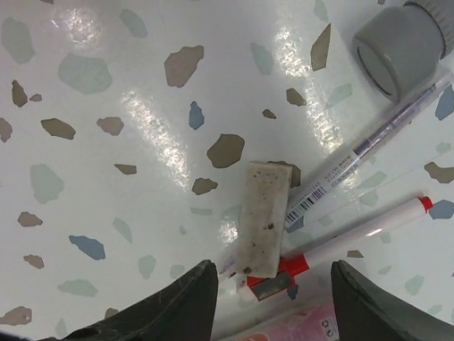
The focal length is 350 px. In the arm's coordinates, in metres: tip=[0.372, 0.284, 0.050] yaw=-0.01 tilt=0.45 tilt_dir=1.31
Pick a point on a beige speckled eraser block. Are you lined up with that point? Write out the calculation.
Beige speckled eraser block: at (262, 221)
Going straight down, the gripper lands at: (268, 241)
Error right in the image ≈ -0.002 m
Error up in the image ≈ 0.009 m
Image right, in the arm's axes = (cos(yaw), sin(yaw)) = (cos(-0.01), sin(-0.01)) = (1.000, -0.010)
Image up, in the arm's axes = (-sin(yaw), cos(yaw)) = (0.010, 1.000)
Move = error right × image right + error up × image up = -0.002 × (1.000, -0.010) + 0.009 × (0.010, 1.000) = (-0.002, 0.009) m
New position = tip + move = (0.372, 0.284) + (-0.002, 0.009) = (0.370, 0.293) m
Distance to move = √((-0.002)² + 0.009²) = 0.009 m
Lined up (within 0.02 m)? 0.009 < 0.02, so yes
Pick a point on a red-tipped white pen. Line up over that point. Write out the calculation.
Red-tipped white pen: at (416, 208)
Going straight down, the gripper lands at: (268, 241)
Error right in the image ≈ 0.077 m
Error up in the image ≈ 0.010 m
Image right, in the arm's axes = (cos(yaw), sin(yaw)) = (cos(-0.01), sin(-0.01)) = (1.000, -0.010)
Image up, in the arm's axes = (-sin(yaw), cos(yaw)) = (0.010, 1.000)
Move = error right × image right + error up × image up = 0.077 × (1.000, -0.010) + 0.010 × (0.010, 1.000) = (0.077, 0.009) m
New position = tip + move = (0.372, 0.284) + (0.077, 0.009) = (0.449, 0.293) m
Distance to move = √(0.077² + 0.009²) = 0.078 m
Lined up before moving (within 0.02 m)? 0.078 ≥ 0.02, so no
